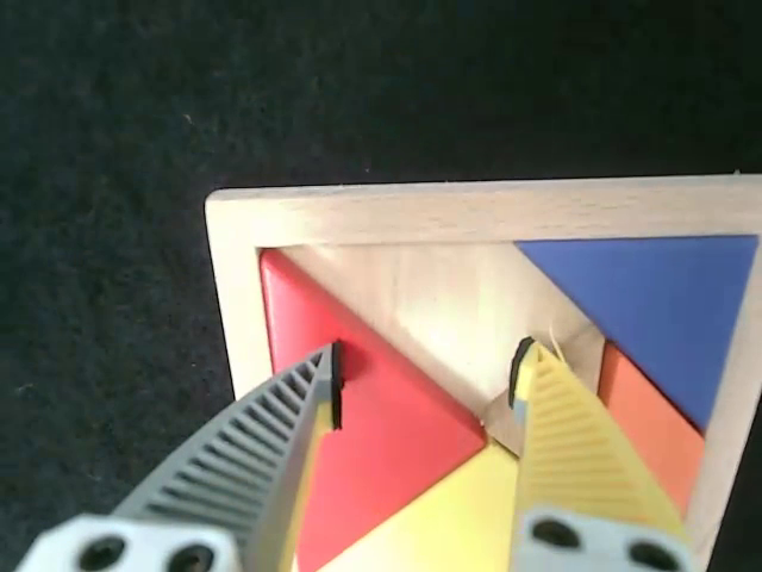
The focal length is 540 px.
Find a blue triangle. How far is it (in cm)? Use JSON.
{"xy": [662, 297], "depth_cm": 12.0}
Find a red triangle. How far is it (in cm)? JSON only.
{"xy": [408, 434], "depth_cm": 13.4}
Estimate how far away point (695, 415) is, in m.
0.132
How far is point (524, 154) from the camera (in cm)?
11.0
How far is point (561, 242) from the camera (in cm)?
11.6
